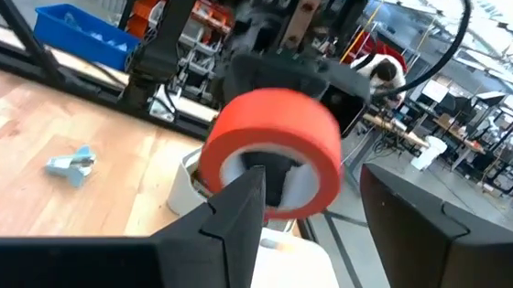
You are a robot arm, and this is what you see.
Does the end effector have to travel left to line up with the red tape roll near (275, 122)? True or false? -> true
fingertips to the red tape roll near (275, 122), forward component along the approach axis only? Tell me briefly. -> Approx. 2.3 centimeters.
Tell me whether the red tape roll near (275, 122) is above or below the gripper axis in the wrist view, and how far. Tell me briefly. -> 1.3 centimeters up in the tool frame.
